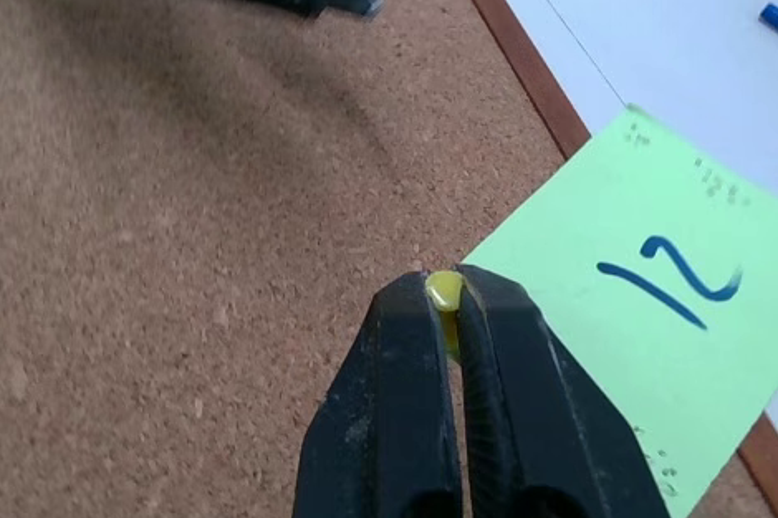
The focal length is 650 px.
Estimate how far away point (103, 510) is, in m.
0.137
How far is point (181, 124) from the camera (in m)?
0.207
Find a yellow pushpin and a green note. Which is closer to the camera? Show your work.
Yellow pushpin: at (444, 287), depth: about 9.6 cm
Green note: at (682, 283), depth: about 12.3 cm
Compare the depths: 9.6 < 12.3
Closer to the camera: yellow pushpin
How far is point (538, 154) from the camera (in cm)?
24.9
